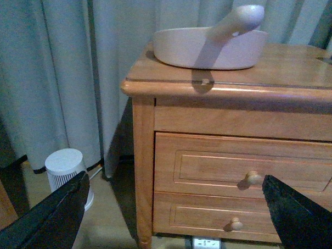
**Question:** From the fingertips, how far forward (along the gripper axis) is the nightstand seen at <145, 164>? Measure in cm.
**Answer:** 24.4

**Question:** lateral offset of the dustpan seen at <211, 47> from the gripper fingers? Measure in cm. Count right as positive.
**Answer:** 7.8

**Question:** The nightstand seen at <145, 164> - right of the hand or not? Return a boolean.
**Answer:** False

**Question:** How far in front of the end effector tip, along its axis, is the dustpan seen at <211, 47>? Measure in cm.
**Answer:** 28.7

